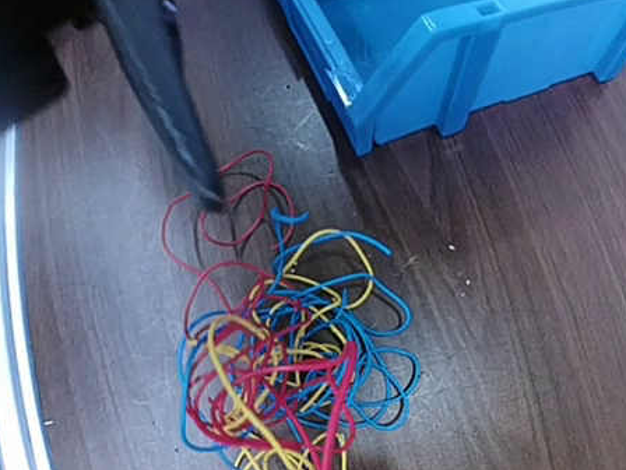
From the lens, the surface at (270, 35) is about 32.3 cm away.
Seen from the camera, the surface at (80, 253) lies at a depth of 28.5 cm.
The surface at (211, 449) and the surface at (236, 70) differ in depth, and the closer of them is the surface at (211, 449).
From the lens, the surface at (255, 23) is about 32.9 cm away.
The z-distance from the camera to the surface at (313, 3) is 26.0 cm.
The surface at (545, 365) lies at roughly 23.9 cm from the camera.
The segment joining the surface at (313, 3) and the surface at (545, 365) has a length of 24.9 cm.
The surface at (211, 449) and the surface at (255, 23) are 29.0 cm apart.
